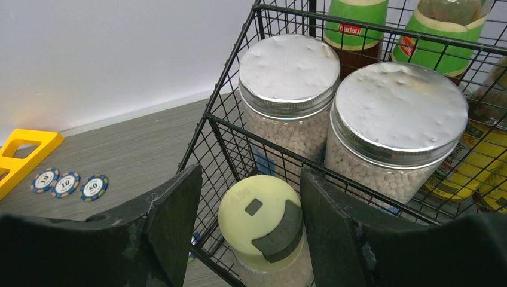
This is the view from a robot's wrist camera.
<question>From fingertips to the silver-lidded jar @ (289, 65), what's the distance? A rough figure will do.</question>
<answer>0.07 metres in a straight line.</answer>
